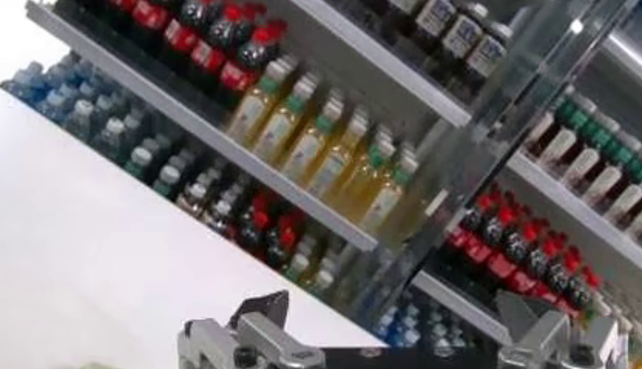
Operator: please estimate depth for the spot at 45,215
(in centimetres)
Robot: 48.9 cm.
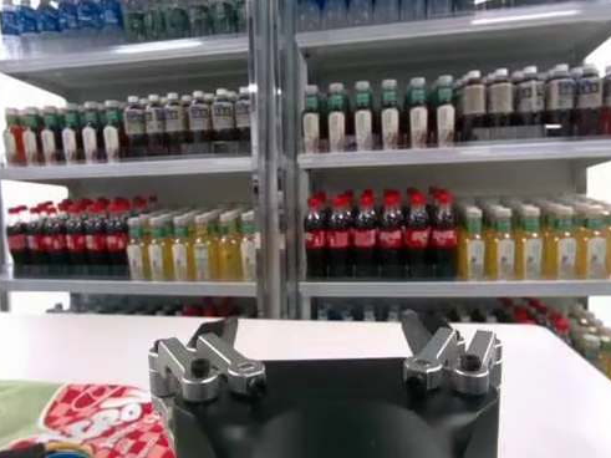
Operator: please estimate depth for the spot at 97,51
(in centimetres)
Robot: 123.4 cm.
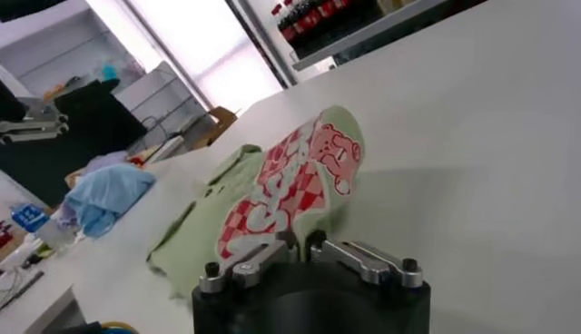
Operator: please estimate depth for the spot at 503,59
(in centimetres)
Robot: 28.4 cm.
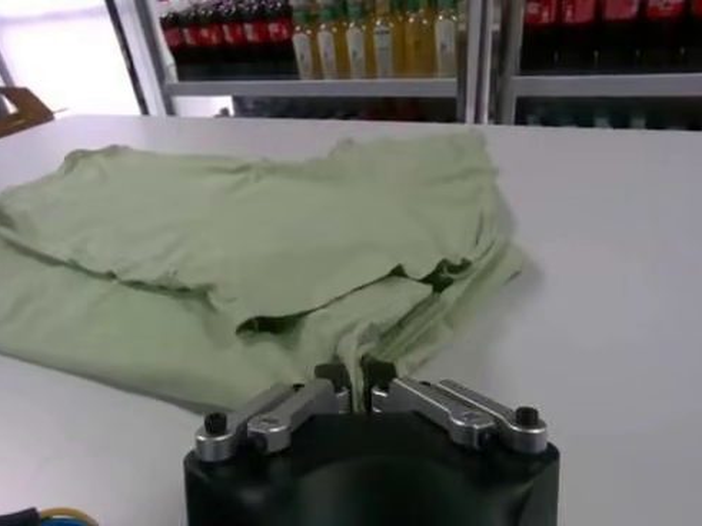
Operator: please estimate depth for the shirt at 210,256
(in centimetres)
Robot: 35.8 cm.
